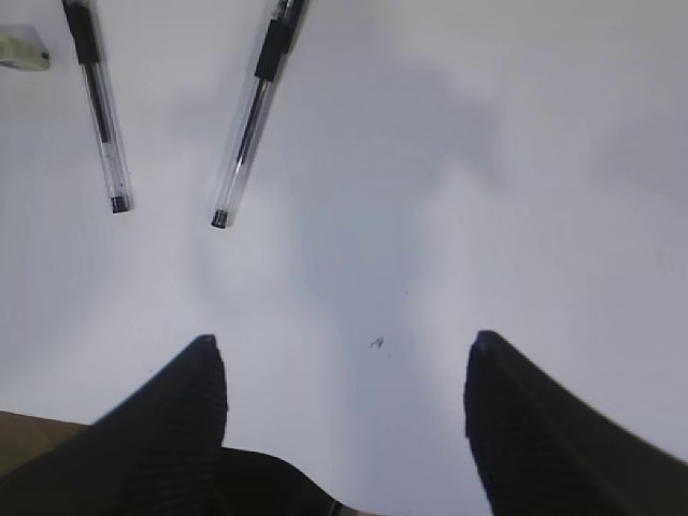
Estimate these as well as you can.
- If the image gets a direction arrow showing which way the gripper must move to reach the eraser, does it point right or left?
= left
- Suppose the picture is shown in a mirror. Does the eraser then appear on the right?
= yes
